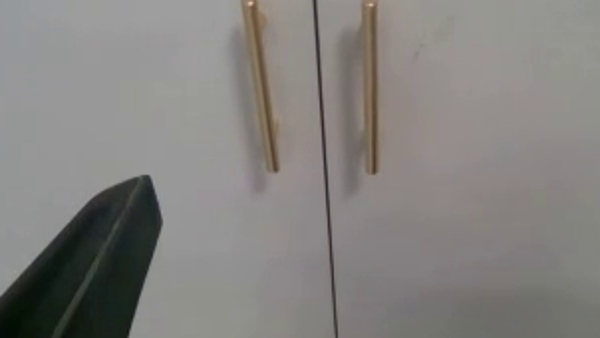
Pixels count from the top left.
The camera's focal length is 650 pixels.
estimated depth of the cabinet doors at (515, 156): 548 mm
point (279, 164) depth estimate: 536 mm
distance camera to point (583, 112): 514 mm
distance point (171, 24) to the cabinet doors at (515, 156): 299 mm
